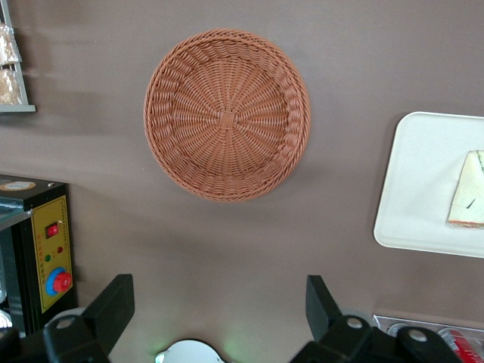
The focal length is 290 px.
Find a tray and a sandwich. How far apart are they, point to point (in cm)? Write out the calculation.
Tray: at (423, 204), depth: about 56.1 cm
Sandwich: at (469, 193), depth: about 53.7 cm
Offset across the image: about 7.3 cm
Depth offset = 56.1 - 53.7 = 2.4 cm
Total distance = sqrt(offset across the image^2 + depth offset^2) = sqrt(7.3^2 + 2.4^2) = 7.7 cm
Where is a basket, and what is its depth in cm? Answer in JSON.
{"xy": [227, 113], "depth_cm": 54.5}
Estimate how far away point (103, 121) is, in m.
0.583
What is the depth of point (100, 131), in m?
0.590
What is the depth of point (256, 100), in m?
0.532
